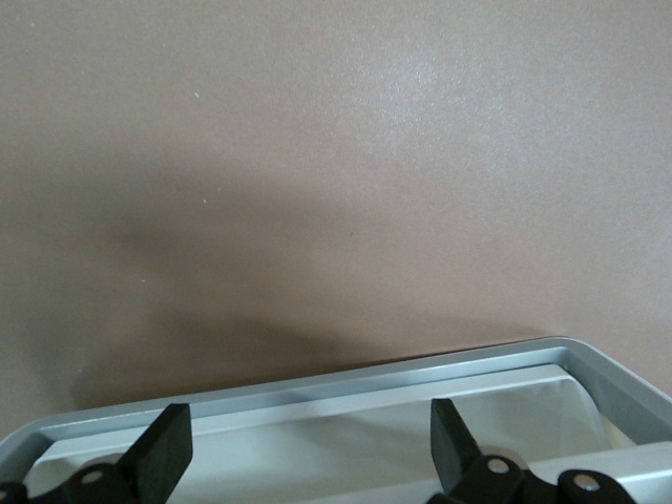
measured depth of pixel column 557, row 279 (cm) ... 20.0
3D dist pixel column 557, row 279 to pixel column 205, row 435 (cm) ... 18.3
estimated depth of pixel column 205, row 435 (cm) ... 18.4
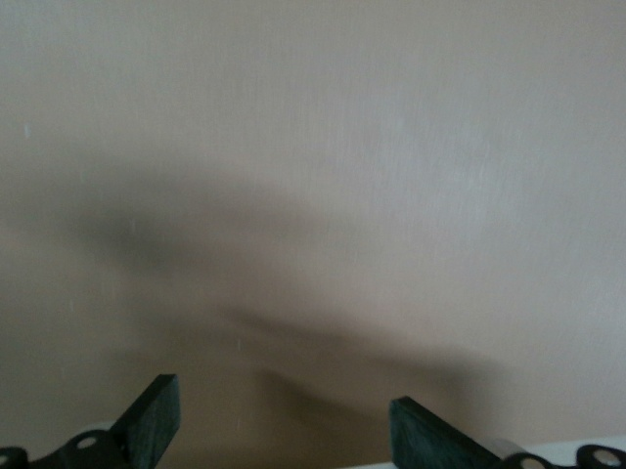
measured depth of pixel column 283, row 122 (cm) ... 17.7
3D dist pixel column 27, row 374 to pixel column 508, row 335 (cm) ... 25.0
estimated depth of pixel column 508, row 335 (cm) ... 19.5
